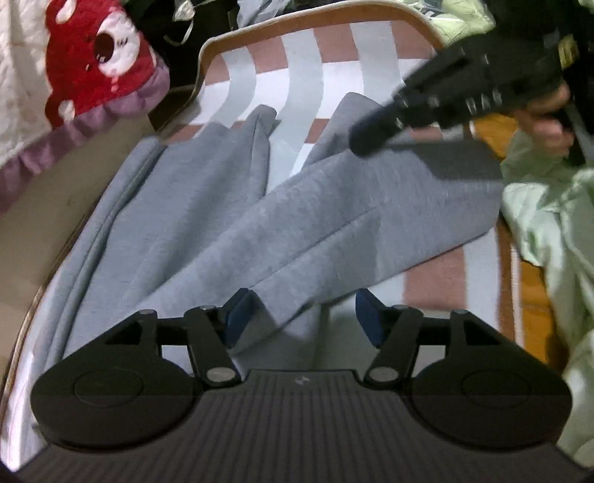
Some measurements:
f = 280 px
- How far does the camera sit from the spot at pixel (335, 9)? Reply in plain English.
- 31.3 cm or so.
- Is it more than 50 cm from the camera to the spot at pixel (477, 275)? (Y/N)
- N.
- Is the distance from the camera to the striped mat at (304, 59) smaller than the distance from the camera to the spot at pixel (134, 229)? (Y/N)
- N.
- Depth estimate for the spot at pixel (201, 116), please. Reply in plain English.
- The camera is 51.2 cm from the spot at pixel (201, 116).
